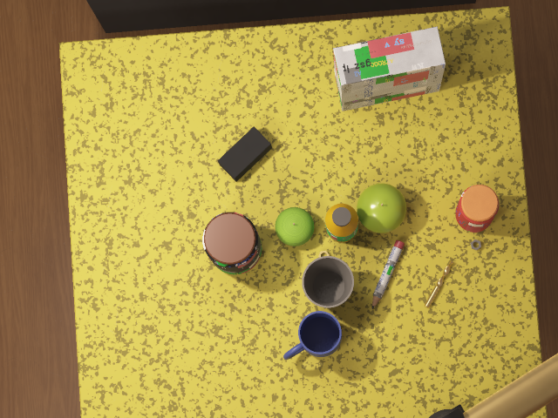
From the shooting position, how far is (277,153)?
307.2 centimetres

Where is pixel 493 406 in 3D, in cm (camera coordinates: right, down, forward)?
(28.3, 26.2, 241.5)

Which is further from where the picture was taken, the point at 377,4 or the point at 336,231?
the point at 377,4

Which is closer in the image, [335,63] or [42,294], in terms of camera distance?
[335,63]

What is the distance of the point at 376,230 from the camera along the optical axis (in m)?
2.999

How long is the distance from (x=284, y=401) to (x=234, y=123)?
18.78 inches

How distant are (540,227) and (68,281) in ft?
3.257

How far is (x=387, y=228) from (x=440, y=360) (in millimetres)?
238

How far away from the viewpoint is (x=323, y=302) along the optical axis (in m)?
3.010

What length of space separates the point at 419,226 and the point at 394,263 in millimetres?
77

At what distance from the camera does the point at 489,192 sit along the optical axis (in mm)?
2905

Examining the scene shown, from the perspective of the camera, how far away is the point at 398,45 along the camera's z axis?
2.862m

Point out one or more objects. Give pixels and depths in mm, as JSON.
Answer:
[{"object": "cup", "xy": [328, 281], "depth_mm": 3036}, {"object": "jar", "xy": [232, 243], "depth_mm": 2905}]

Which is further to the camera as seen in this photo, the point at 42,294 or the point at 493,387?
the point at 42,294

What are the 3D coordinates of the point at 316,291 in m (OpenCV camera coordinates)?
(0.062, 0.137, 3.035)

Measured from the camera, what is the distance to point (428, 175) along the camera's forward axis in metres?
3.057

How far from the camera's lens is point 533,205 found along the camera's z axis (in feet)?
12.487

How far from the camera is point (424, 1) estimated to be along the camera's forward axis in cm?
381.8
